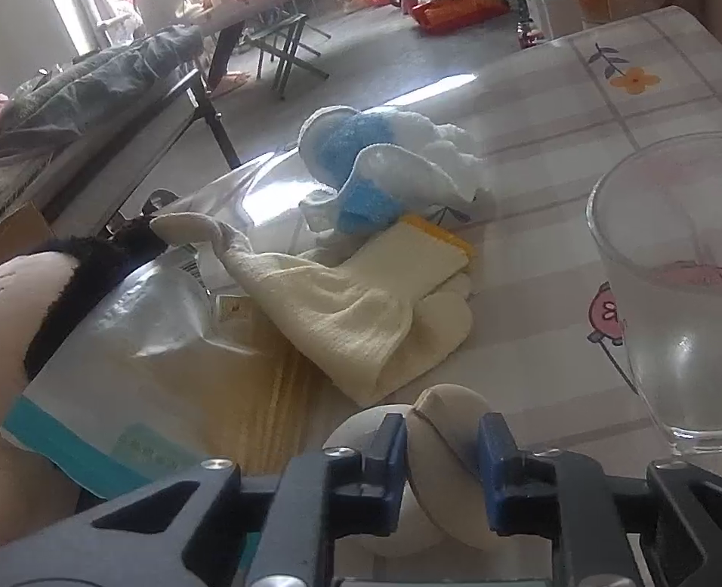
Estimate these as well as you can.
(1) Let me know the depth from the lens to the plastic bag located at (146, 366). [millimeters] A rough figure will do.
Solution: Roughly 198 mm.
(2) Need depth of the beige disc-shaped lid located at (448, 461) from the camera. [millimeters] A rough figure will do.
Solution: Roughly 127 mm.
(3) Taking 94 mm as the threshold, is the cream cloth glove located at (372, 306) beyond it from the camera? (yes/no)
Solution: Yes.
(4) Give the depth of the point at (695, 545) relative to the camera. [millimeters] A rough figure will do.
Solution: Roughly 58 mm.
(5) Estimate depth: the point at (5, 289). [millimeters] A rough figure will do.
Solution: Roughly 206 mm.
